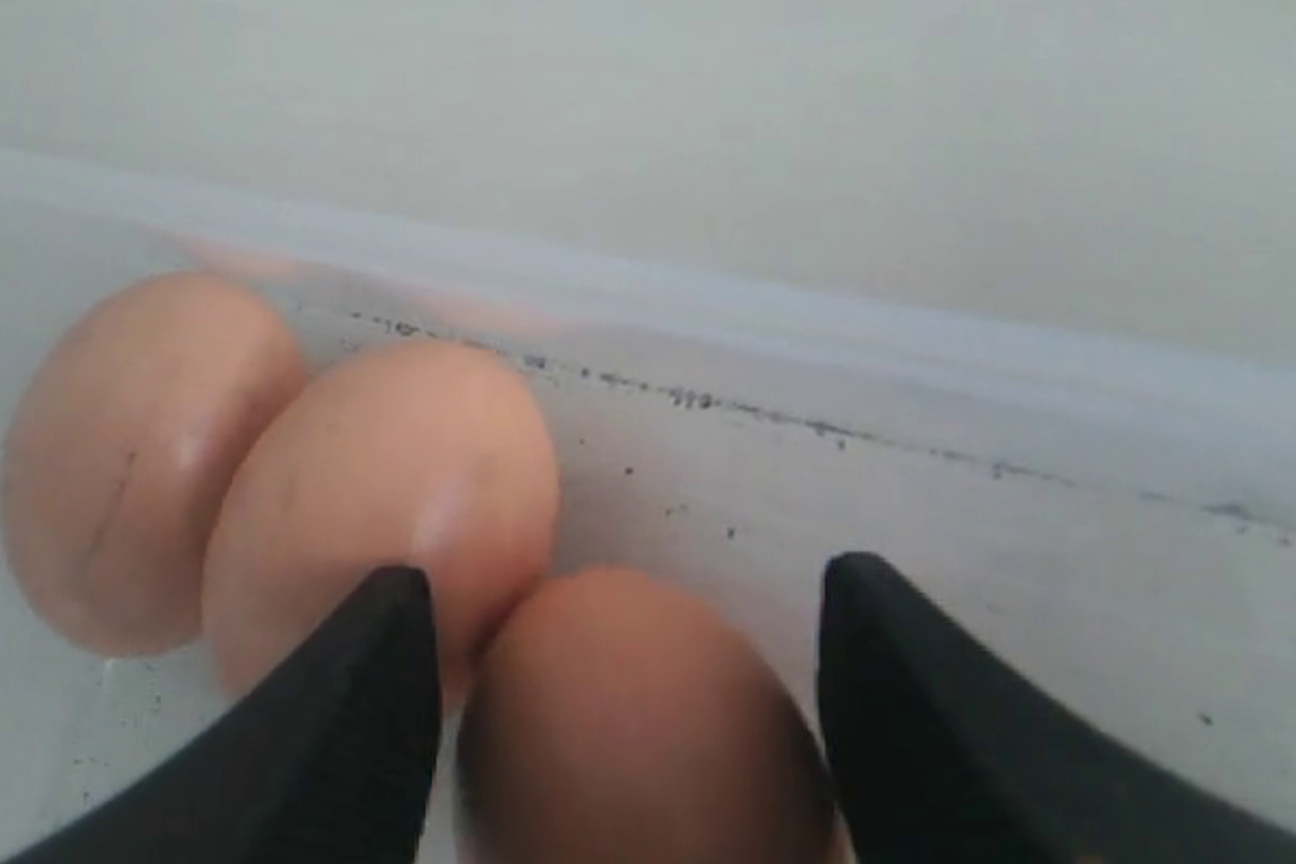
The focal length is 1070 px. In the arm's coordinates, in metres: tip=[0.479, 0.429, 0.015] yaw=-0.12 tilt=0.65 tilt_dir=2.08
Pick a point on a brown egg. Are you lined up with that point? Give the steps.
Brown egg: at (140, 417)
Spot straight below the gripper: (624, 644)
Gap right in the picture: about -0.070 m
Gap up in the picture: about 0.027 m
Picture right, in the arm's axes = (cos(yaw), sin(yaw)) = (cos(-0.12), sin(-0.12)) = (0.993, -0.120)
Picture up, in the arm's axes = (-sin(yaw), cos(yaw)) = (0.120, 0.993)
Move = gap right * picture right + gap up * picture up = -0.070 * (0.993, -0.120) + 0.027 * (0.120, 0.993) = (-0.066, 0.035) m
Target = tip + move = (0.479, 0.429) + (-0.066, 0.035) = (0.413, 0.464) m
Length of the move = sqrt((-0.066)^2 + 0.035^2) = 0.075 m
Lined up (within 0.02 m)? 0.075 >= 0.02, so no
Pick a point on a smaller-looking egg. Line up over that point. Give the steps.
Smaller-looking egg: at (641, 763)
Spot straight below the gripper: (624, 644)
Gap right in the picture: about 0.007 m
Gap up in the picture: about -0.008 m
Picture right, in the arm's axes = (cos(yaw), sin(yaw)) = (cos(-0.12), sin(-0.12)) = (0.993, -0.120)
Picture up, in the arm's axes = (-sin(yaw), cos(yaw)) = (0.120, 0.993)
Move = gap right * picture right + gap up * picture up = 0.007 * (0.993, -0.120) + (-0.008) * (0.120, 0.993) = (0.006, -0.009) m
Target = tip + move = (0.479, 0.429) + (0.006, -0.009) = (0.485, 0.420) m
Length of the move = sqrt(0.006^2 + (-0.009)^2) = 0.011 m
Lined up before moving (within 0.02 m)? 0.011 < 0.02, so yes
